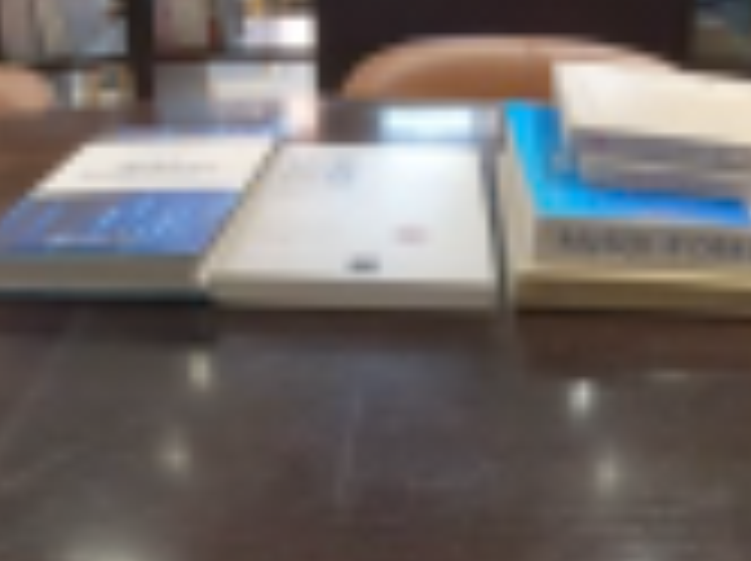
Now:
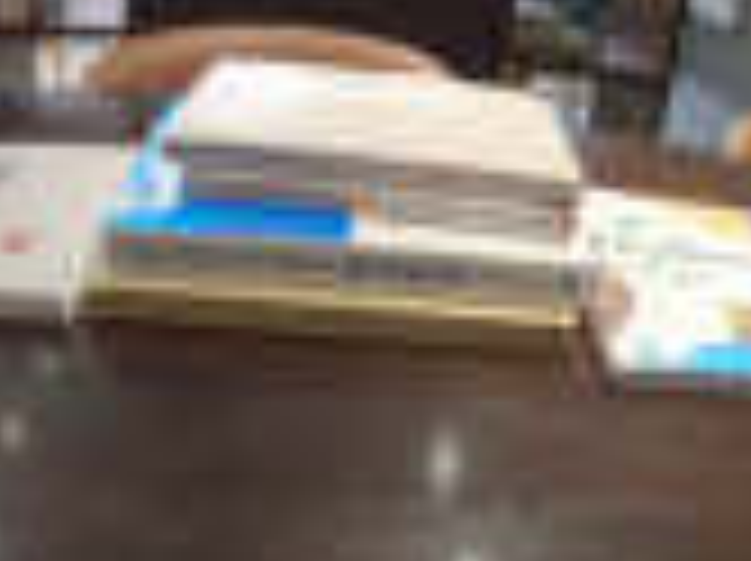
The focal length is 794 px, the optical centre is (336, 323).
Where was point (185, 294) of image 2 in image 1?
[614, 279]
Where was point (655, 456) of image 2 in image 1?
out of view
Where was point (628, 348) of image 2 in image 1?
out of view
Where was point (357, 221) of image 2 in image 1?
out of view
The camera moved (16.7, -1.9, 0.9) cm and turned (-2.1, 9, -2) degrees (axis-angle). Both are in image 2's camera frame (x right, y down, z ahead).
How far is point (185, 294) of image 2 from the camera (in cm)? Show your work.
In image 1: (614, 279)
Lens distortion: too large to triangulate
Estimated depth ≈ 41.9 cm
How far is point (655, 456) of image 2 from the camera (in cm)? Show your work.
In image 1: out of view, so can't triangulate
Estimated depth ≈ 36.8 cm
